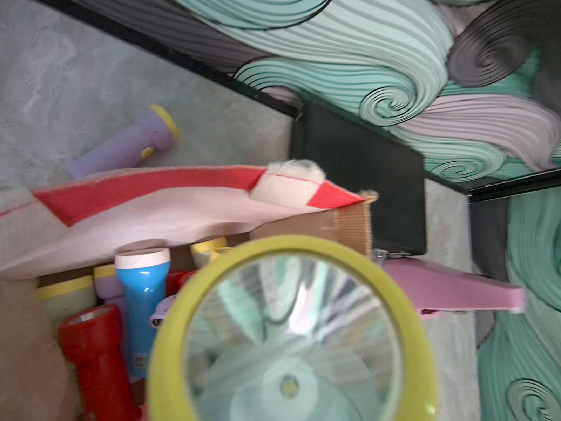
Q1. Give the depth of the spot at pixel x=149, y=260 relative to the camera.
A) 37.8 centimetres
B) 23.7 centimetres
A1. B

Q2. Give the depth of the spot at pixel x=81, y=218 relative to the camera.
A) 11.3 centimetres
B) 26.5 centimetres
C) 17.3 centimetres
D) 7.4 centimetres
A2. A

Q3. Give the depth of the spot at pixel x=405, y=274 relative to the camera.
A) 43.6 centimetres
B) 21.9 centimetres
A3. A

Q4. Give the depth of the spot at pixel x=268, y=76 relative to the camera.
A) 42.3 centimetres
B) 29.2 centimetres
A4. A

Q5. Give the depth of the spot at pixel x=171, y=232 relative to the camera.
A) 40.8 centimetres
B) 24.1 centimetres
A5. B

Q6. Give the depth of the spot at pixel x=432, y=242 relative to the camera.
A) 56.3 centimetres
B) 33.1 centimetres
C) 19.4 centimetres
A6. A

